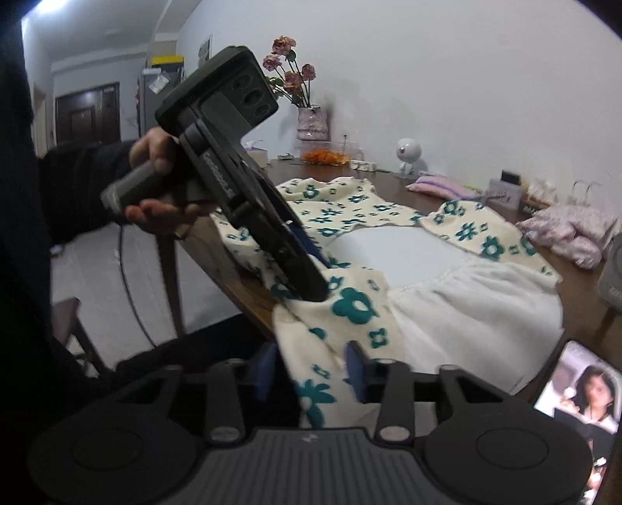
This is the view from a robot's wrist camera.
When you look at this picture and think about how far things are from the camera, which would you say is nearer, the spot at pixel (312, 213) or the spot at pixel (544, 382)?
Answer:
For the spot at pixel (312, 213) versus the spot at pixel (544, 382), closer to the camera is the spot at pixel (544, 382).
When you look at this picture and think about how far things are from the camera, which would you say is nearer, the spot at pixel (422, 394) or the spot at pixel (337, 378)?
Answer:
For the spot at pixel (422, 394) versus the spot at pixel (337, 378), closer to the camera is the spot at pixel (422, 394).
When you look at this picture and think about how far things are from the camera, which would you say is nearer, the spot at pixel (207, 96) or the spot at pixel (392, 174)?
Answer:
For the spot at pixel (207, 96) versus the spot at pixel (392, 174), closer to the camera is the spot at pixel (207, 96).
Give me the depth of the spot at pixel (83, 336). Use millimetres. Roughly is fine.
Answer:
The spot at pixel (83, 336) has a depth from the camera of 754 millimetres.
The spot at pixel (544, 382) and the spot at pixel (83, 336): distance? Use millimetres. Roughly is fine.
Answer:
In the real scene, the spot at pixel (544, 382) and the spot at pixel (83, 336) are separated by 1129 millimetres, point to point.
